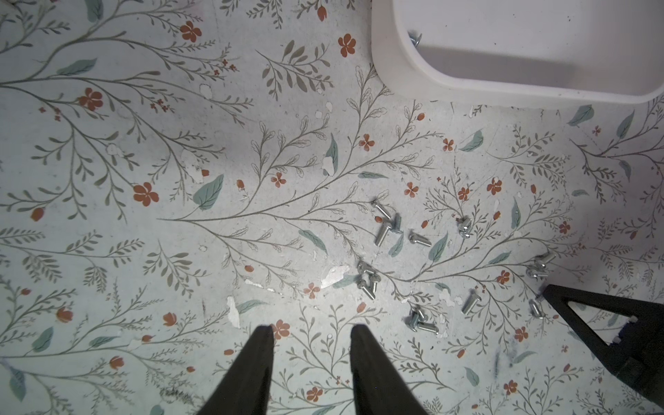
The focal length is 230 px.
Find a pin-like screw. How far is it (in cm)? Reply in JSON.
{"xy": [386, 227], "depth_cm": 22.4}
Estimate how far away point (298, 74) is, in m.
0.20
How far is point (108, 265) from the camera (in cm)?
19.2
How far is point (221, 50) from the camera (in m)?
0.19
